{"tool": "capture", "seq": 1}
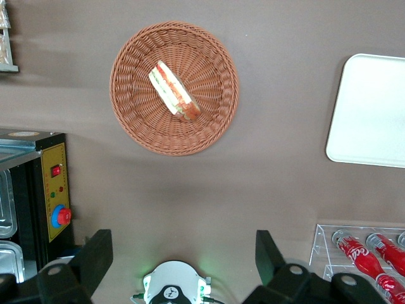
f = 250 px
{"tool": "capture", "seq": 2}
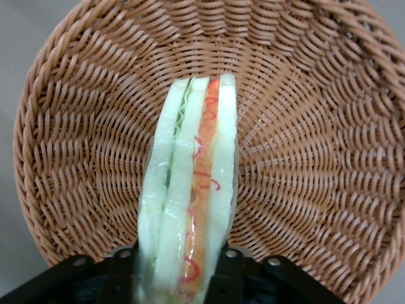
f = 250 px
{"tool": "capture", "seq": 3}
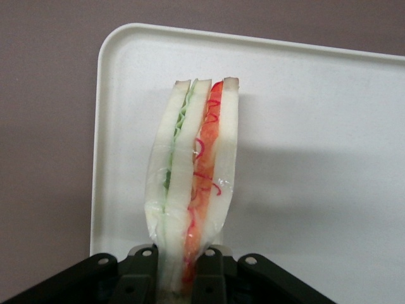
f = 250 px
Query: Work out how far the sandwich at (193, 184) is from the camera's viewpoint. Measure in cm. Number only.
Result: 13.7
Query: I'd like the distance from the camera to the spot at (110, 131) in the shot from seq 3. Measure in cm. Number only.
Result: 22.8
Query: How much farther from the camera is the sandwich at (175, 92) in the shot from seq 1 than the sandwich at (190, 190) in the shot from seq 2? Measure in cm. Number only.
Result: 37.5
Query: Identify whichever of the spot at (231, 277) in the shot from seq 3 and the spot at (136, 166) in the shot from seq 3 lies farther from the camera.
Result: spot at (136, 166) in the shot from seq 3
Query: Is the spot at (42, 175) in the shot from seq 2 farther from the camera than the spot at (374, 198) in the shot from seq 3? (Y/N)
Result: N
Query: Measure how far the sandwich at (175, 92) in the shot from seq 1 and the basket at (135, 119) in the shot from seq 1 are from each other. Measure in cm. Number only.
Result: 15.2
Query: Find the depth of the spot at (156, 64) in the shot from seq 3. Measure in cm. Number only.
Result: 21.5
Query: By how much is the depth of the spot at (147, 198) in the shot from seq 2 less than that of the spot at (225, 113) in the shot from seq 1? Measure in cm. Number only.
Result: 44.7
